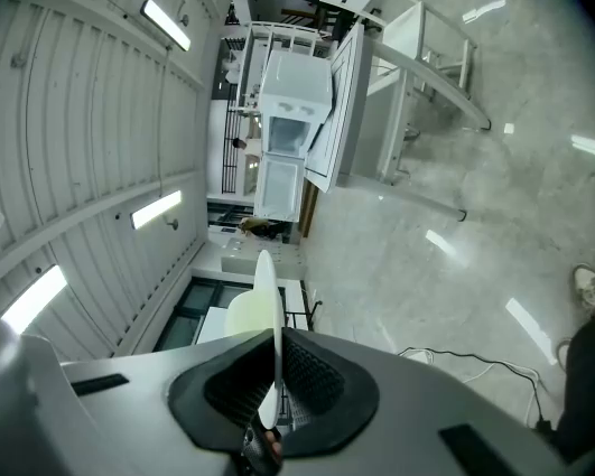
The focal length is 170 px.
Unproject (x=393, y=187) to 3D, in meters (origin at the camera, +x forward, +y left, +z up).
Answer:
(0.590, -0.365, 0.191)

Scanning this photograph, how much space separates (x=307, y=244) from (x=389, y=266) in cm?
266.1

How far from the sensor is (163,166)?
228.7cm

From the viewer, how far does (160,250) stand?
2598 millimetres

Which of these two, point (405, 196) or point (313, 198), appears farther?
point (313, 198)

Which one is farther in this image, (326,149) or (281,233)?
(281,233)

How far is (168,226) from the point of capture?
2805 mm

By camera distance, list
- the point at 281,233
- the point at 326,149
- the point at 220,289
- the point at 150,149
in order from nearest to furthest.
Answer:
the point at 326,149, the point at 150,149, the point at 220,289, the point at 281,233

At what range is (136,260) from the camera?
75.06 inches

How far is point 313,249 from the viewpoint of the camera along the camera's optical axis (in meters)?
3.411

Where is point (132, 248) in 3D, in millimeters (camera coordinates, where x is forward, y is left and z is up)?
(1818, 2421, -121)

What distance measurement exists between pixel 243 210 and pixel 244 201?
382 millimetres

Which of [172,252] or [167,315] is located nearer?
[167,315]

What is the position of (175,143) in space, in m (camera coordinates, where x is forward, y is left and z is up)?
(2.491, 2.260, 1.834)

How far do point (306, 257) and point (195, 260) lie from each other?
2.720m

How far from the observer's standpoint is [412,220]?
1.069 metres

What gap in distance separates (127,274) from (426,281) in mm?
3355

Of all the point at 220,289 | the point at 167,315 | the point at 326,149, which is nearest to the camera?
the point at 326,149

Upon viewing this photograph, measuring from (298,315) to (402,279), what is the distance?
209.9 centimetres

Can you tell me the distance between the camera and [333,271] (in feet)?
7.633

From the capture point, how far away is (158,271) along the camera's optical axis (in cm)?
254.9

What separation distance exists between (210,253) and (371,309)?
398.9 cm

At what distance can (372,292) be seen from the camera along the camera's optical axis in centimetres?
141.6
